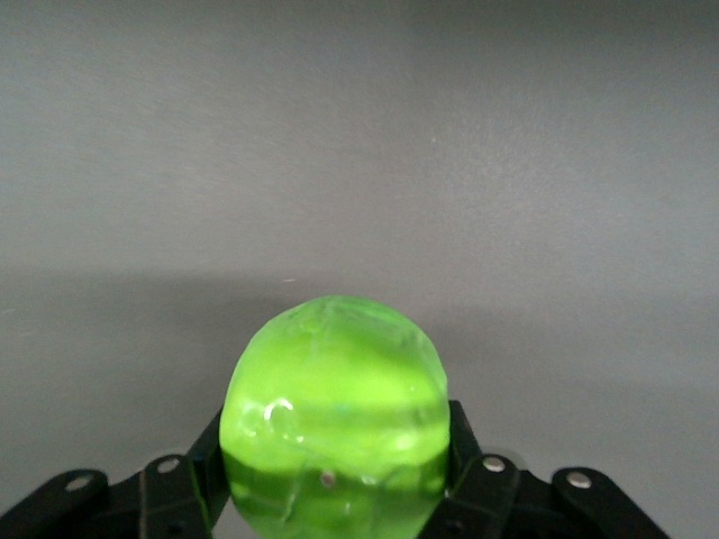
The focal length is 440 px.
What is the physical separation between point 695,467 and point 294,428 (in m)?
0.279

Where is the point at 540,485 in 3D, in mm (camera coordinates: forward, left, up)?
(112, -46, -56)

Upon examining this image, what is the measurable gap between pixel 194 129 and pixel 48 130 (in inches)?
3.35

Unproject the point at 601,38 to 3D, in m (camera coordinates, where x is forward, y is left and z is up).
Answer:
(0.234, -0.130, 0.126)

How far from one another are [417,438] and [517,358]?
0.528 feet

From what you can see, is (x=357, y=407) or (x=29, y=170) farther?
(x=29, y=170)

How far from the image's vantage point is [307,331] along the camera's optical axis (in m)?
0.127

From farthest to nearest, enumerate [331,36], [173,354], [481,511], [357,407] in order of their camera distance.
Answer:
[173,354]
[331,36]
[357,407]
[481,511]

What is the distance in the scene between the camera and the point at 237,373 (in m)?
0.128

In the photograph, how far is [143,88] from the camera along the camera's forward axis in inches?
9.55

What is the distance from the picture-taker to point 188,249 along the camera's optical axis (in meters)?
0.253

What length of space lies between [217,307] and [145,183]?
8.2 cm

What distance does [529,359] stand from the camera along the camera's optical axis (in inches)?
10.12

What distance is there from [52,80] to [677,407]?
0.412 m

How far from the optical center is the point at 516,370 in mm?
258

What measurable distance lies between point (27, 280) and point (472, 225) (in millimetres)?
266

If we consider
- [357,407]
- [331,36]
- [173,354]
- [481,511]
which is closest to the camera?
[481,511]

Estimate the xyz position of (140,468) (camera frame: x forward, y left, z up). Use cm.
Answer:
(27.2, 14.0, -12.5)

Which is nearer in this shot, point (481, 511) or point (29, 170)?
point (481, 511)

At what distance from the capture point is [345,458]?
0.112m

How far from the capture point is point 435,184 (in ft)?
0.805

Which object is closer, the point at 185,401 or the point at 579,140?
the point at 579,140

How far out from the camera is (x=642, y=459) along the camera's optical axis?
0.864 ft
